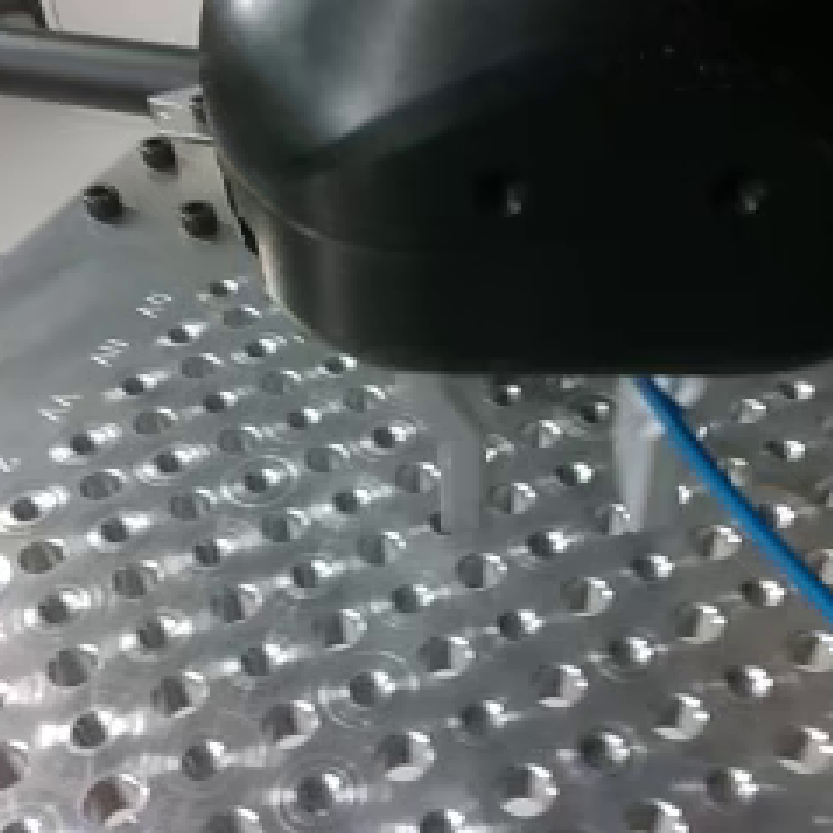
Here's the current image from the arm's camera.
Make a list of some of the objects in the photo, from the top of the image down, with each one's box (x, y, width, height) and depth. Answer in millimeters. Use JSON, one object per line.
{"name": "black bolt", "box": [140, 136, 35, 36], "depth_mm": 311}
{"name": "black bolt", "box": [84, 186, 42, 38], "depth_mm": 290}
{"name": "black bolt", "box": [178, 200, 42, 38], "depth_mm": 283}

